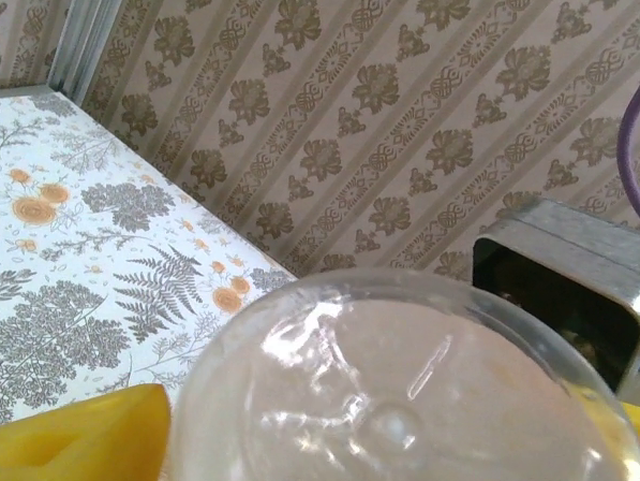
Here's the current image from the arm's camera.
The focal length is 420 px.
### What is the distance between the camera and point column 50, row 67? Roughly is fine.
64 cm

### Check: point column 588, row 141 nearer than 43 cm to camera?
no

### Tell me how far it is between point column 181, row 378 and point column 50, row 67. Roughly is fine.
54 cm

